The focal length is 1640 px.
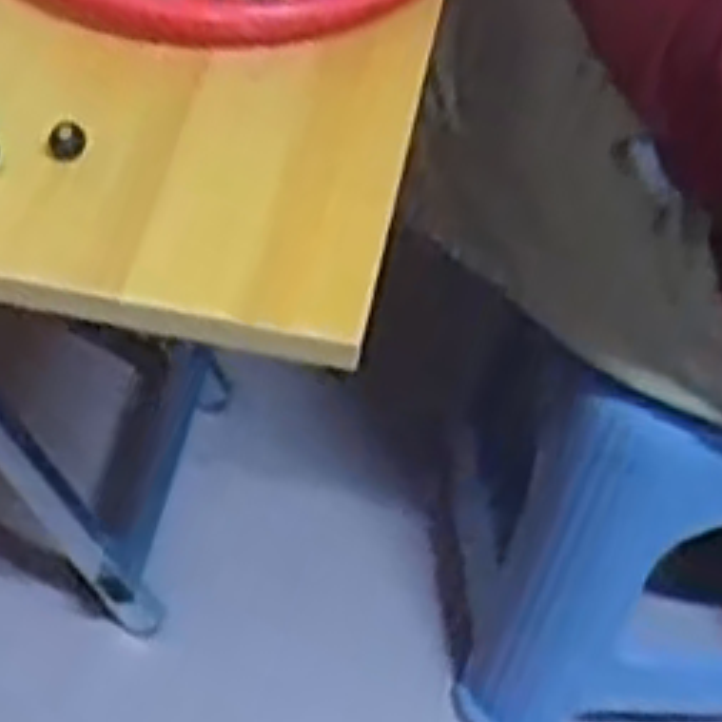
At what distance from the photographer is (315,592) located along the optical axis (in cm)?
112.4

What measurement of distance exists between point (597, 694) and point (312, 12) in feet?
1.689

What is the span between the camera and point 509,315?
99.5cm

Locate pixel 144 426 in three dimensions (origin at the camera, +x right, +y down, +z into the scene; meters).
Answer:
(-0.147, 0.045, 1.107)

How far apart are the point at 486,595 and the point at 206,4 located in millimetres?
467

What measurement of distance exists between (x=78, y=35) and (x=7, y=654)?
504mm

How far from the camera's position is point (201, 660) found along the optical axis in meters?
1.115

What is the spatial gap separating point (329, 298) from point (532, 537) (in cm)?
33.7

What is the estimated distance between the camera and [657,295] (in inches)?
36.57

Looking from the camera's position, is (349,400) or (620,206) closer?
(620,206)

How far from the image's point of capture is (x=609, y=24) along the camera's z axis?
85.0cm

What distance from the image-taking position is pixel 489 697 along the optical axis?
42.63 inches

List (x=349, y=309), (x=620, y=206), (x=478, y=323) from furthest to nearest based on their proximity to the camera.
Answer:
(x=478, y=323)
(x=620, y=206)
(x=349, y=309)

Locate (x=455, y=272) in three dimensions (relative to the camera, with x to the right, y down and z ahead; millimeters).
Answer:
(56, -53, 1000)

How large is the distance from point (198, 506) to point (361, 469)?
0.113 meters

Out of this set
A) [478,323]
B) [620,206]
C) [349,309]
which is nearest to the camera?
[349,309]

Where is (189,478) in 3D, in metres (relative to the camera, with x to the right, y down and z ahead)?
(-0.117, 0.080, 1.110)

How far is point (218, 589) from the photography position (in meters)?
1.114

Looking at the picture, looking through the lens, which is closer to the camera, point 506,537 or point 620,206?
point 620,206

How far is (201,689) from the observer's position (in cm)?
111.2

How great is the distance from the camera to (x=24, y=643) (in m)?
1.107

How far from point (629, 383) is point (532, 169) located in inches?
5.25
